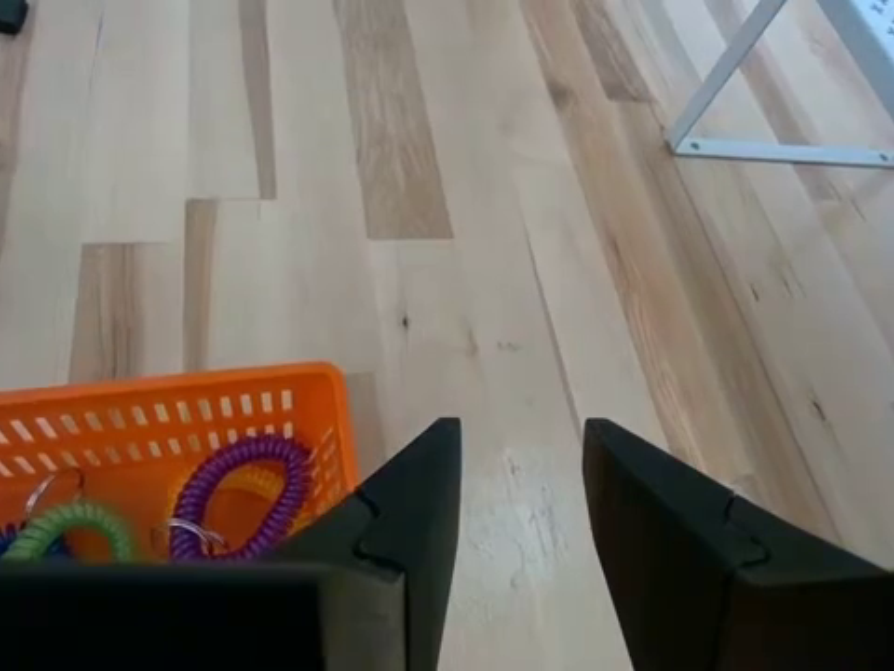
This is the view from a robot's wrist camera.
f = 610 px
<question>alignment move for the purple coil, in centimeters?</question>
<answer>8.7 centimeters to the left, 6.5 centimeters down</answer>
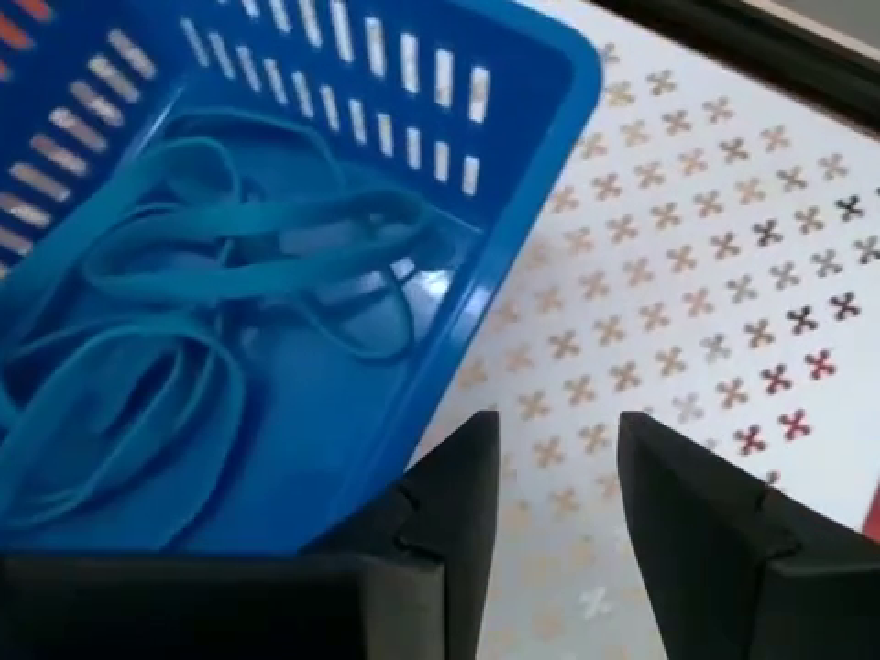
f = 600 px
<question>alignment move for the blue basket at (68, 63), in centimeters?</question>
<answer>11.1 centimeters to the left, 6.6 centimeters up</answer>
